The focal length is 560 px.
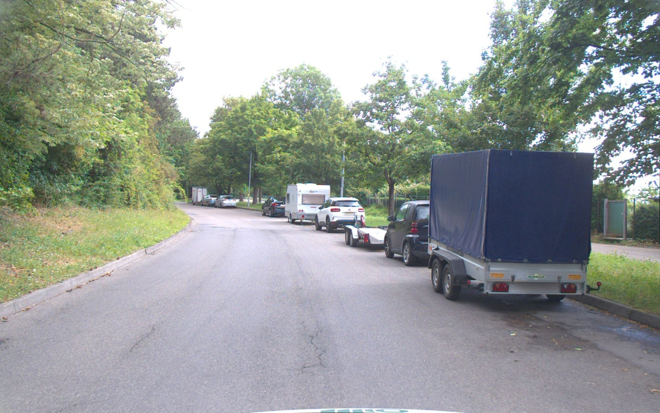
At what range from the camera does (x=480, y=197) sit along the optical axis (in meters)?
8.39

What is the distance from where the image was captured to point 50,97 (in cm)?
1016

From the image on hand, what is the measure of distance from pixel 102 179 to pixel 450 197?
16.1 metres

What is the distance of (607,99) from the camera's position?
1046cm

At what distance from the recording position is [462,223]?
30.1ft

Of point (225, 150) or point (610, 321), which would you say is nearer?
point (610, 321)

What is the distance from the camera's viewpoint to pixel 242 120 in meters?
63.8

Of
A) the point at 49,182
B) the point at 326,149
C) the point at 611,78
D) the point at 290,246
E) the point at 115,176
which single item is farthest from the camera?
the point at 326,149

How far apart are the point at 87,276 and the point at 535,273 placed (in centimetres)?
791

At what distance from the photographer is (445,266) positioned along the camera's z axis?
9.62 meters

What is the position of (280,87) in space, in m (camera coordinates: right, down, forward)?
(-7.67, -15.33, 77.64)

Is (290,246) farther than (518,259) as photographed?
Yes

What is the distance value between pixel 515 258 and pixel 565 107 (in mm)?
4623

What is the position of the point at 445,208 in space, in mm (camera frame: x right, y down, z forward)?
(2008, 87, 10109)

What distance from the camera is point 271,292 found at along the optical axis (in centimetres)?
965

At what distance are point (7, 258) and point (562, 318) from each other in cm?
912

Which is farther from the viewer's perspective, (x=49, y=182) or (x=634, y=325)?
(x=49, y=182)

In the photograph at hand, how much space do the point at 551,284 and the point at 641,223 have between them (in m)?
18.4

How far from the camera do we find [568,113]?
37.6ft

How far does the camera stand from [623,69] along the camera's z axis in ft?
31.3

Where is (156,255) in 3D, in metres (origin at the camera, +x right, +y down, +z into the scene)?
(-5.06, 1.42, 15.73)

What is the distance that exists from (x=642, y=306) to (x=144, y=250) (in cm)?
1246

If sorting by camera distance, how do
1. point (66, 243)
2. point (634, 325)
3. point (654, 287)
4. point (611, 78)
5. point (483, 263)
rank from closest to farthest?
point (634, 325), point (483, 263), point (654, 287), point (611, 78), point (66, 243)
